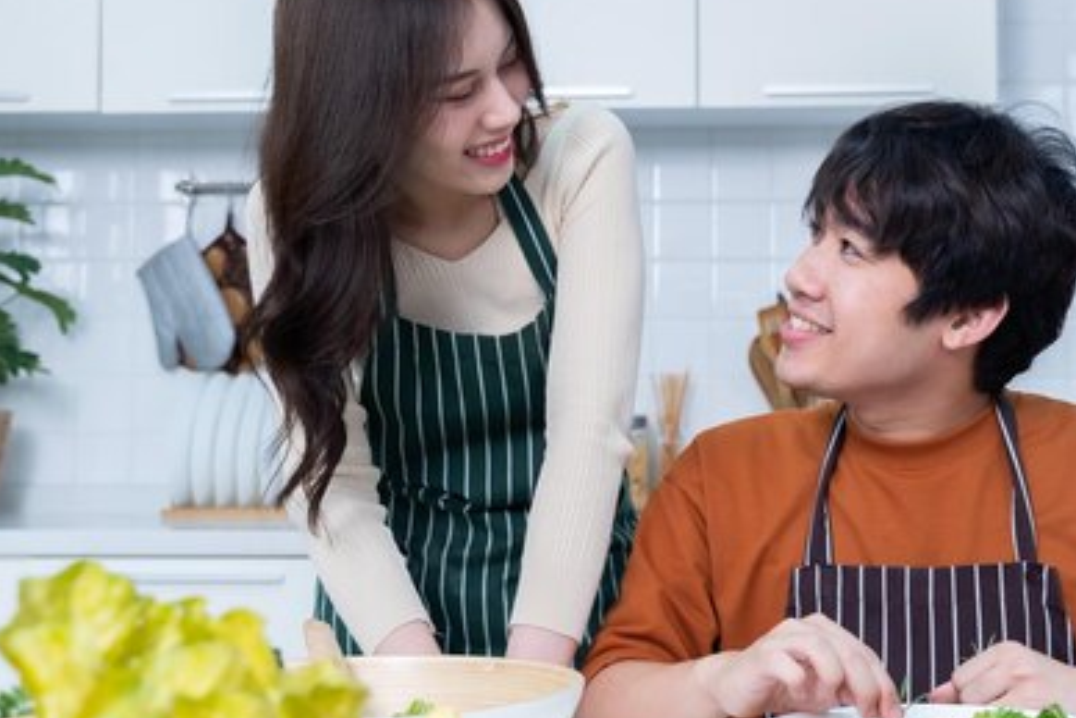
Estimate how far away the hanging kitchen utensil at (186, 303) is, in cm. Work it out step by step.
Endpoints: (176, 238), (210, 373)
Real span ≈ 27.0 cm
Apparent span = √((210 − 176)² + (373 − 238)²) = 139 px
Focal length ≈ 1610 px
Distance = focal length × real span / apparent span = 1610 × 27.0 / 139 = 312.7 cm
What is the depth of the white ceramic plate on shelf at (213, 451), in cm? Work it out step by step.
Endpoints: (211, 383), (209, 503)
Real span ≈ 21.7 cm
Apparent span = √((211 − 209)² + (503 − 383)²) = 120 px
Distance = focal length × real span / apparent span = 1610 × 21.7 / 120 = 291.1 cm
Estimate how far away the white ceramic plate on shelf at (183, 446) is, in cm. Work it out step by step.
Endpoints: (190, 372), (177, 503)
Real span ≈ 24.2 cm
Apparent span = √((190 − 177)² + (503 − 372)²) = 132 px
Distance = focal length × real span / apparent span = 1610 × 24.2 / 132 = 295.2 cm
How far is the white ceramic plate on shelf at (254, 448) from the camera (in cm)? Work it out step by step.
Endpoints: (252, 376), (244, 506)
Real span ≈ 23.5 cm
Apparent span = √((252 − 244)² + (506 − 376)²) = 130 px
Distance = focal length × real span / apparent span = 1610 × 23.5 / 130 = 291.0 cm
